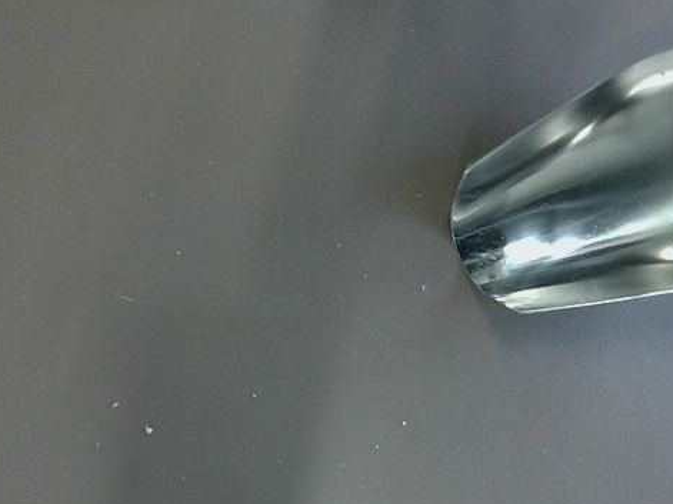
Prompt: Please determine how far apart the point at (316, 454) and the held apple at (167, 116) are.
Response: I can't see the held apple here.

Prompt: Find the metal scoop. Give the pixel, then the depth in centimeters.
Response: (630, 180), 27.8 centimeters

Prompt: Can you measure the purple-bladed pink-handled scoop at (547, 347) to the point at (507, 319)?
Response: This photo doesn't show any purple-bladed pink-handled scoop.

